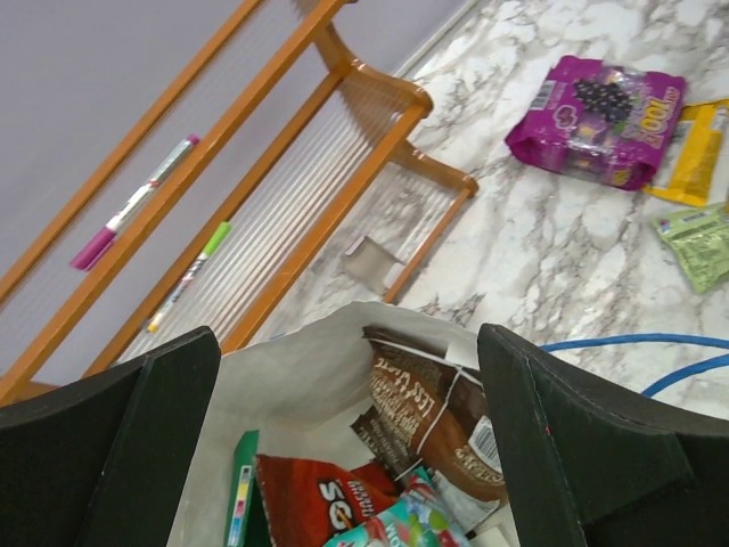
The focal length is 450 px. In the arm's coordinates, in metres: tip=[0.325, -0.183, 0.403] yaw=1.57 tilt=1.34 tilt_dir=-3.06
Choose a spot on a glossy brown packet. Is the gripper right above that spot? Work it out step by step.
Glossy brown packet: at (427, 416)
Where the gripper would land: (453, 425)
Error right in the image ≈ -0.023 m
Error up in the image ≈ 0.010 m
Image right, in the arm's axes = (cos(yaw), sin(yaw)) = (cos(1.57), sin(1.57)) = (0.001, 1.000)
Image up, in the arm's axes = (-sin(yaw), cos(yaw)) = (-1.000, 0.001)
Move = error right * image right + error up * image up = -0.023 * (0.001, 1.000) + 0.010 * (-1.000, 0.001) = (-0.010, -0.023) m
Target = tip + move = (0.325, -0.183) + (-0.010, -0.023) = (0.315, -0.206) m
Length of the move = sqrt((-0.010)^2 + (-0.023)^2) = 0.025 m
Lined up (within 0.02 m)? 0.025 >= 0.02, so no
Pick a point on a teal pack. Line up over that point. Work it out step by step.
Teal pack: at (393, 527)
Where the gripper would land: (453, 425)
Error right in the image ≈ -0.063 m
Error up in the image ≈ -0.073 m
Image right, in the arm's axes = (cos(yaw), sin(yaw)) = (cos(1.57), sin(1.57)) = (0.001, 1.000)
Image up, in the arm's axes = (-sin(yaw), cos(yaw)) = (-1.000, 0.001)
Move = error right * image right + error up * image up = -0.063 * (0.001, 1.000) + (-0.073) * (-1.000, 0.001) = (0.073, -0.063) m
Target = tip + move = (0.325, -0.183) + (0.073, -0.063) = (0.398, -0.246) m
Length of the move = sqrt(0.073^2 + (-0.063)^2) = 0.096 m
Lined up before moving (within 0.02 m)? 0.096 >= 0.02, so no
